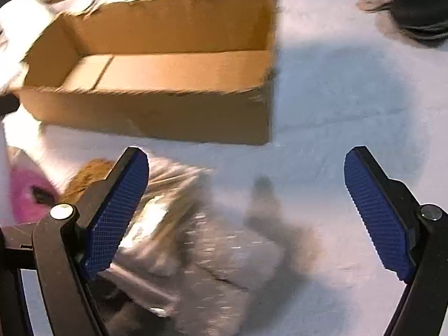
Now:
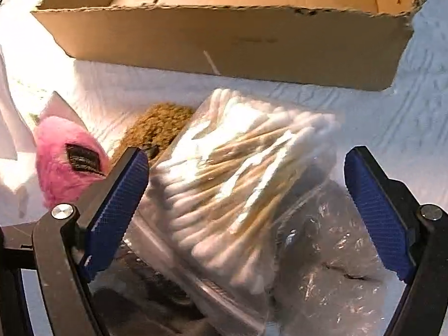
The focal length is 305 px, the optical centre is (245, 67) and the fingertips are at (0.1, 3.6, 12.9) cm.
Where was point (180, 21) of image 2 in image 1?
[106, 99]
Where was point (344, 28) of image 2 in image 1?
[209, 103]
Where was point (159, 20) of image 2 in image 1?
[93, 98]
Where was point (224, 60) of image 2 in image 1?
[143, 125]
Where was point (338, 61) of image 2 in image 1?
[217, 125]
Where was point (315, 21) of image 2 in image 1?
[187, 100]
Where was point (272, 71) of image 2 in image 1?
[176, 134]
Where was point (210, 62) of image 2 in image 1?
[134, 127]
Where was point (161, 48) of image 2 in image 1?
[100, 116]
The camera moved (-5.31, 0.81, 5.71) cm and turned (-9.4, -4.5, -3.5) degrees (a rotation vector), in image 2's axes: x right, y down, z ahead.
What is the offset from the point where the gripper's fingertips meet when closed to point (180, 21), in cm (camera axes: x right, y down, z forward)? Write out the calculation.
In image 1: (106, 99)
Lens distortion: too large to triangulate
Depth by eye ~ 15.5 cm
Right of the camera = (x - centre x) * depth / focal length = (180 - 245) * 15.5 / 305 = -3.3 cm
Down from the camera = (y - centre y) * depth / focal length = (21 - 67) * 15.5 / 305 = -2.3 cm
Offset = (right, down, depth) - fingertips = (-3.3, -2.3, 15.5) - (0.1, 3.6, 12.9) = (-3.4, -5.9, 2.6) cm
Is that point where the fingertips would close? no
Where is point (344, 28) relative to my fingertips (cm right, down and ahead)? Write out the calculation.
In image 1: (209, 103)
Lens distortion: small
With the camera's turn undone = (209, 103) rotated by (9.4, 4.5, 3.5) degrees = (233, 51)
Shift in x = 233 - 344 = -111 px
Pixels from centre = 233 - 245 = -12 px
Depth = (focal length * move right - pixels from centre * move ahead) / shift = (305 * (-5.31) - (-12) * 5.71) / (-111) = (-1619.55 - (-68.52)) / (-111) = -1551.03 / (-111) = 14.0 cm
Right of the camera ~ 4.7 cm
Down from the camera ~ -1.8 cm
Offset = (right, down, depth) - fingertips = (4.7, -1.8, 14.0) - (0.1, 3.6, 12.9) = (4.6, -5.4, 1.1) cm
Is that point where the fingertips would close? no
